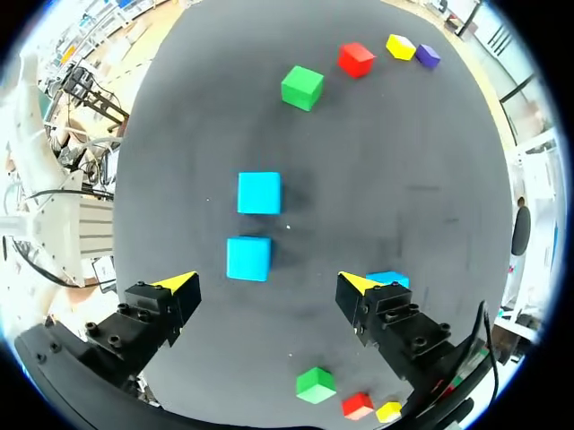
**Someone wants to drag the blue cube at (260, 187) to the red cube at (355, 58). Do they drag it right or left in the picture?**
right

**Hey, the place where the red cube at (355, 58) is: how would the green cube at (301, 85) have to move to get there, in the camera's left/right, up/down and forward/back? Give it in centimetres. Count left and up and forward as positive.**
(-6.2, 5.1, -0.1)

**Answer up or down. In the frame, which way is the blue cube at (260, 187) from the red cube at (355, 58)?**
down

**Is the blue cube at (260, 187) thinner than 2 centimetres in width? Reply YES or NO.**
NO

